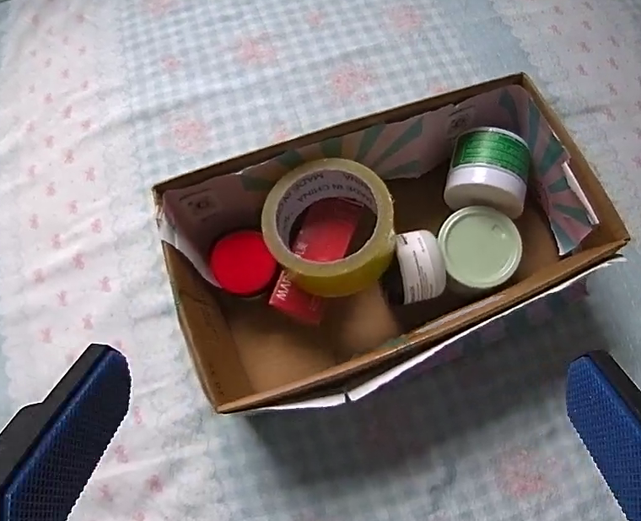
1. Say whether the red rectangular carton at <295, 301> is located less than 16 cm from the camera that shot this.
No.
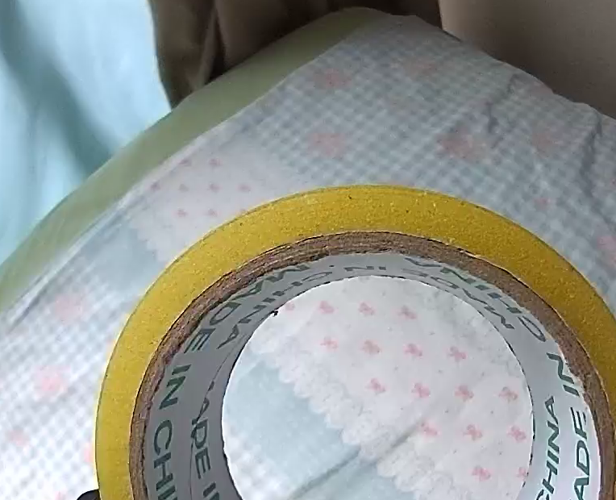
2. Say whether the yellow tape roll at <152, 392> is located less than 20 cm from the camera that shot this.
Yes.
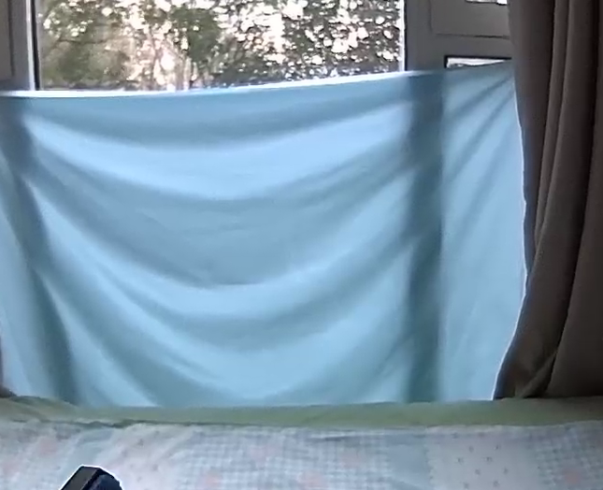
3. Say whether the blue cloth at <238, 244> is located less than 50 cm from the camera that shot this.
No.
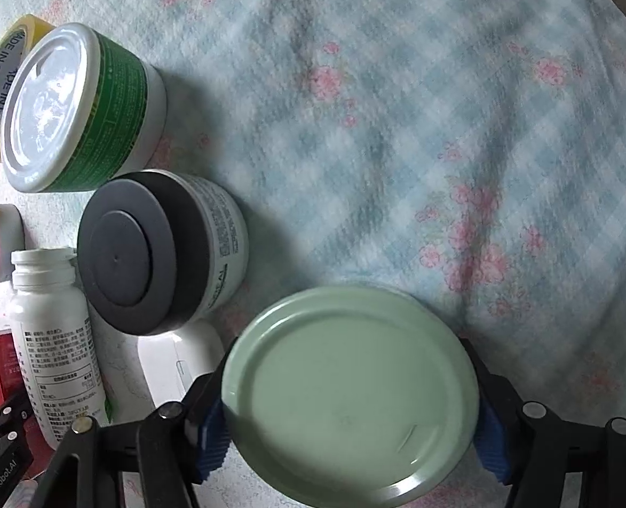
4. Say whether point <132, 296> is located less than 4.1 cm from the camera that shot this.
No.
